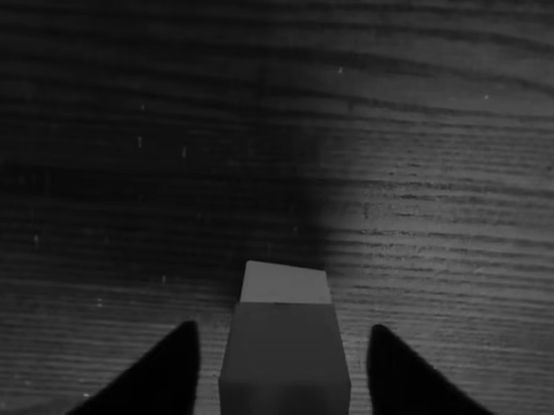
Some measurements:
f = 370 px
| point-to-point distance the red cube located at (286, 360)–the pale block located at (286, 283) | 4cm |
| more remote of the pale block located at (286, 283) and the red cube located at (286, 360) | The pale block |
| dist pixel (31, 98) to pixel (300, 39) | 8cm |
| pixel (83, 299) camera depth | 13cm |
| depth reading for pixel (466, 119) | 11cm |
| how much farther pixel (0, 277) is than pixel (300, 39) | 2cm |
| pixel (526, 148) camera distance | 11cm |
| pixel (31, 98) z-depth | 10cm |
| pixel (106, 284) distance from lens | 12cm |
